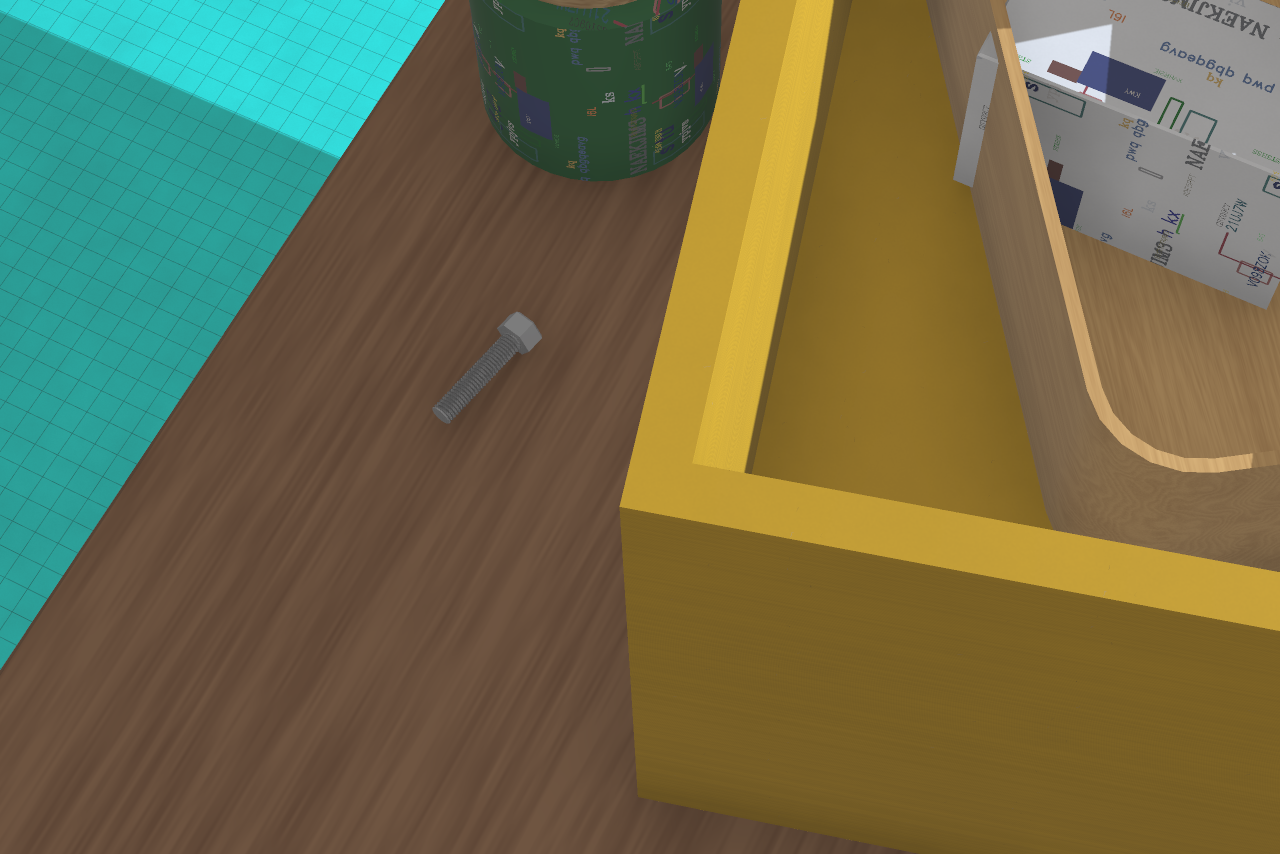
### What's the depth of point 1257,762 in this frame? (in inches) Answer in JSON.
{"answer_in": 22.7}

### What's the 3D distance point 543,67 to the bolt at 489,364? (in inches) Answer in JSON.
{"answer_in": 4.0}

### How far from the camera would you say the bolt at 489,364 is? (in inches) Answer in JSON.
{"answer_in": 30.5}

### What depth does the camera see point 543,67 at? (in inches) Answer in JSON.
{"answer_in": 29.7}

